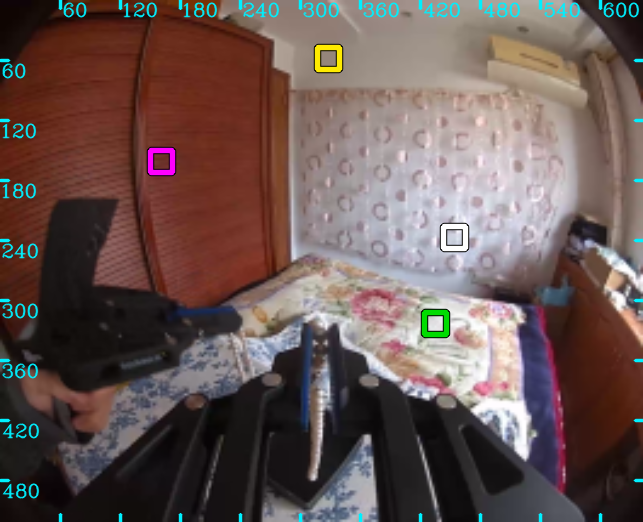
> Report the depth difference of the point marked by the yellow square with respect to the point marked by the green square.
Approx. 62 cm.
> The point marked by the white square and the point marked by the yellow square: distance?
Approx. 194 cm.
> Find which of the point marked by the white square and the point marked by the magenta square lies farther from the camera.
The point marked by the white square.
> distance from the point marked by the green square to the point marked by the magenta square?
Approx. 132 cm.
